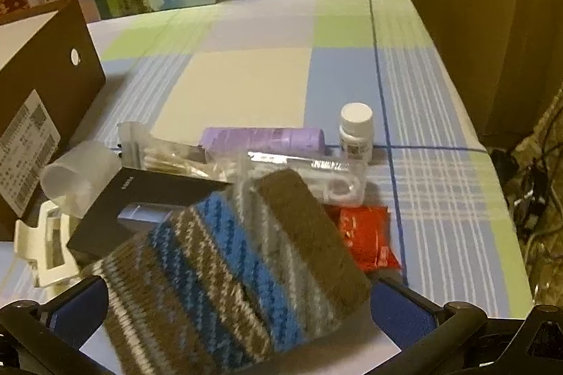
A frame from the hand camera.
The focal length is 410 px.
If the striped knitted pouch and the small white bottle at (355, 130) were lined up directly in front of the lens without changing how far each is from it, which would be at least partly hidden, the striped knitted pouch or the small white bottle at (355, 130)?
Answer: the small white bottle
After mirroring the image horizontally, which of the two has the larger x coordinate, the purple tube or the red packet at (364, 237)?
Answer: the purple tube
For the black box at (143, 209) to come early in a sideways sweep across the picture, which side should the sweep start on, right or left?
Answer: left
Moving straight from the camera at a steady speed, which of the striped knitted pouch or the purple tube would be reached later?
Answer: the purple tube
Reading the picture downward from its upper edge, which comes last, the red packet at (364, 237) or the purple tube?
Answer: the red packet
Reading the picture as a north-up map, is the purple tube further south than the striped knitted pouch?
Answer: no
